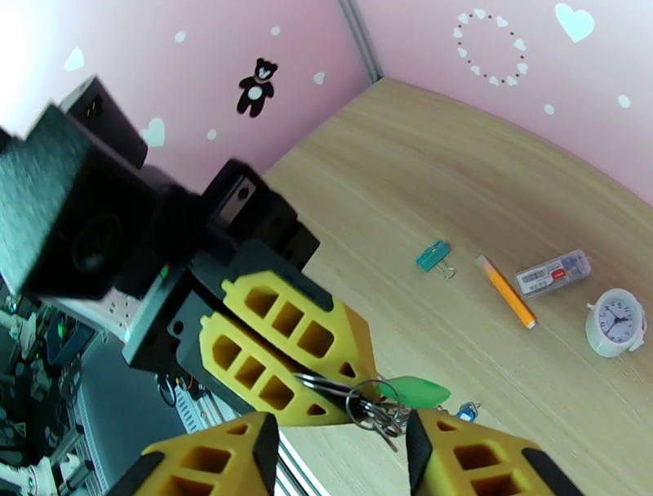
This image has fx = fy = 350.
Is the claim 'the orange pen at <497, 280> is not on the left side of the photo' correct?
yes
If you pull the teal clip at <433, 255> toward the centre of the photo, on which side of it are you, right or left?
left
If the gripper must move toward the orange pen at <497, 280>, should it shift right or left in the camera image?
right
